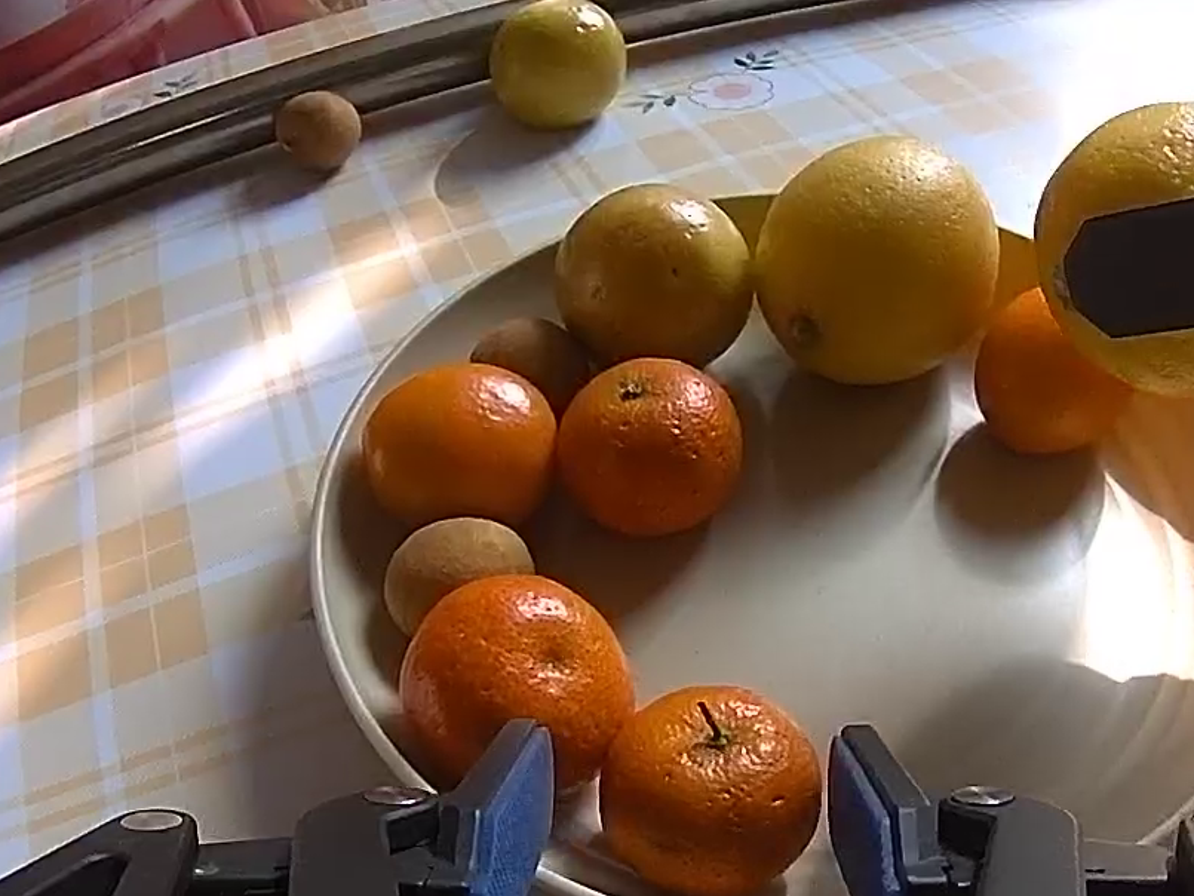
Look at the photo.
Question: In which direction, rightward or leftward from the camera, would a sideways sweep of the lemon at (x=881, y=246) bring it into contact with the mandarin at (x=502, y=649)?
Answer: leftward

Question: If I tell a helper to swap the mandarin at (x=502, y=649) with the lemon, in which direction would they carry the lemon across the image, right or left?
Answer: left

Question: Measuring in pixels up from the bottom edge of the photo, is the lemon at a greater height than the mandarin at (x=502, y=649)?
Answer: yes

